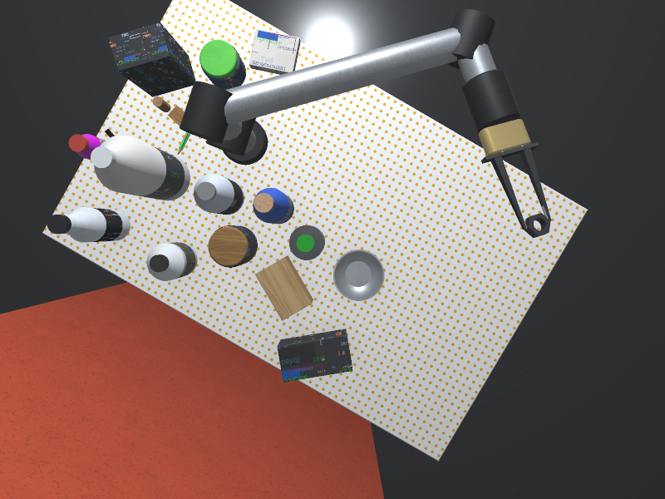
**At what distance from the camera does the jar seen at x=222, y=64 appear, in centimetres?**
roughly 99.5 cm

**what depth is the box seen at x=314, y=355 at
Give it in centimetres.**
roughly 104.1 cm

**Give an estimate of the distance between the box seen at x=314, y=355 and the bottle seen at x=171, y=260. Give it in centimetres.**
roughly 30.7 cm

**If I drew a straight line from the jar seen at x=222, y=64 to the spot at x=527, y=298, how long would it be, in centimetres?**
roughly 71.6 cm

